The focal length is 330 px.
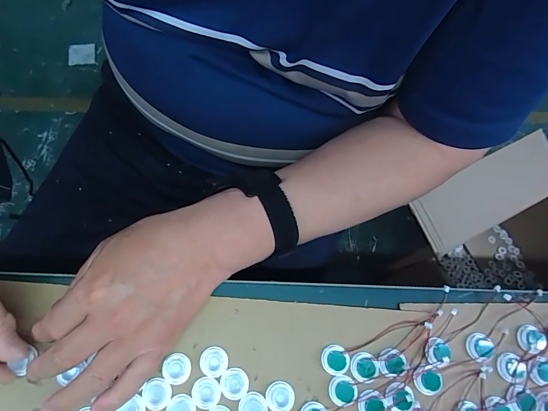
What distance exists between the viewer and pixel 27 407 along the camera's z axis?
24.5cm

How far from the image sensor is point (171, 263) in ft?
0.818

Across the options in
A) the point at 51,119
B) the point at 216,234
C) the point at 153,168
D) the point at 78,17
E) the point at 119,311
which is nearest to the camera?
the point at 119,311

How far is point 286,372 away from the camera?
280mm

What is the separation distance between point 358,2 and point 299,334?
0.834 ft

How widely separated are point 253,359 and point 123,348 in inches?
4.17

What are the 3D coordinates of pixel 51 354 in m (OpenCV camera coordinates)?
(-0.159, 0.106, 0.224)

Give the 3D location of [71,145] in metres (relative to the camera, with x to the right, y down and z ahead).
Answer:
(-0.306, -0.090, 0.478)

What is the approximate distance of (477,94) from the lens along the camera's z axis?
10.74 inches

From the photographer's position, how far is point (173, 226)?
0.261 metres

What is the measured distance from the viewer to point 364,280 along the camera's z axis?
102.7 centimetres

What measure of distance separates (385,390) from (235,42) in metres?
0.314

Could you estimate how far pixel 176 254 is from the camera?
0.830ft

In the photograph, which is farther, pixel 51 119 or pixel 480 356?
pixel 51 119

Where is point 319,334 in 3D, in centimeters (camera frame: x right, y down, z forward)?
(3.8, 11.2, 29.4)

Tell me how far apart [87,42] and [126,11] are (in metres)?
1.147

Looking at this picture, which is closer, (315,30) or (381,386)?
(315,30)

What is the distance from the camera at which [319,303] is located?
0.990ft

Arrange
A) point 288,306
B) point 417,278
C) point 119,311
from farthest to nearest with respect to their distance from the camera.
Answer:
1. point 417,278
2. point 288,306
3. point 119,311

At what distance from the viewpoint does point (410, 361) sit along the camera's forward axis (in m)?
0.291

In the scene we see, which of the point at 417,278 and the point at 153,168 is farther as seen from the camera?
the point at 417,278

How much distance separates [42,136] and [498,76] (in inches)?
47.73

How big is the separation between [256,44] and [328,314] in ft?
0.778
